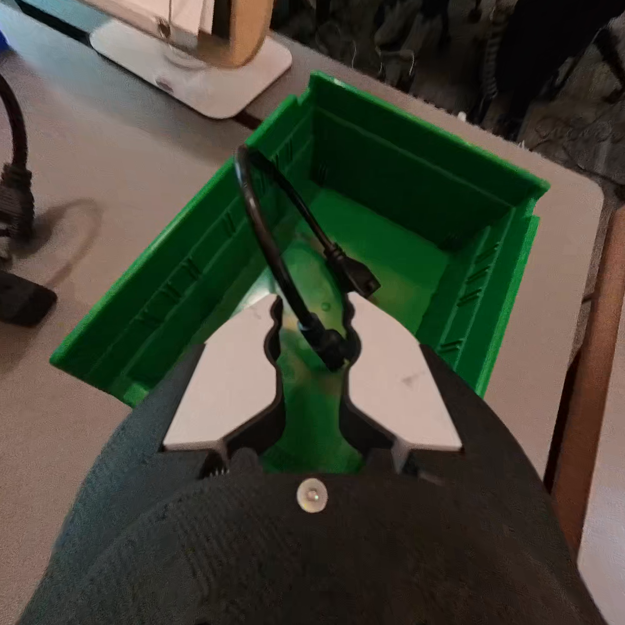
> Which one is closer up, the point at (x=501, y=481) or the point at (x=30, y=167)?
Looking at the point at (x=501, y=481) and the point at (x=30, y=167), what sits nearer the lens is the point at (x=501, y=481).
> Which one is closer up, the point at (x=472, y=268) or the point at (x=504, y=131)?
Looking at the point at (x=472, y=268) and the point at (x=504, y=131), what sits nearer the lens is the point at (x=472, y=268).
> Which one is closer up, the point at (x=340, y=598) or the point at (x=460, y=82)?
Looking at the point at (x=340, y=598) and the point at (x=460, y=82), what sits nearer the lens is the point at (x=340, y=598).
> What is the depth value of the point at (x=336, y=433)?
Along the camera's viewing axis, the point at (x=336, y=433) is 9.1in out.
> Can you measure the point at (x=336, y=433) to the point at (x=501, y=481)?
Measured in 3D, the distance from the point at (x=336, y=433) to the point at (x=501, y=481) is 7.5in.
